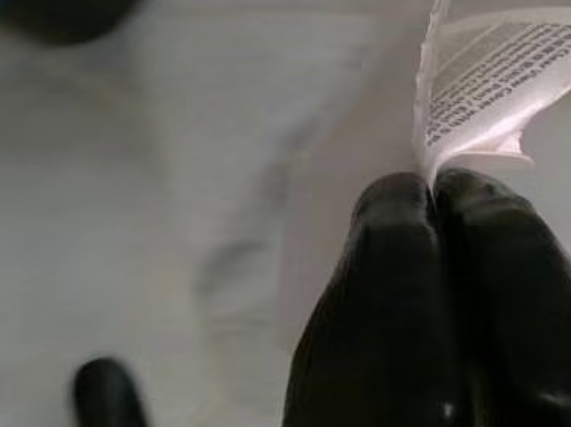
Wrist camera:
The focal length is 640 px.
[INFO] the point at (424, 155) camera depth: 0.096 meters
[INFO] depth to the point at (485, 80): 0.111 meters
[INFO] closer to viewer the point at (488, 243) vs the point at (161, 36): the point at (488, 243)
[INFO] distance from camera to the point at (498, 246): 0.066 meters
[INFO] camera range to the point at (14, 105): 0.864 meters
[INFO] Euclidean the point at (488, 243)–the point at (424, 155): 0.031 meters
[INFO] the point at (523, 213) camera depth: 0.071 meters
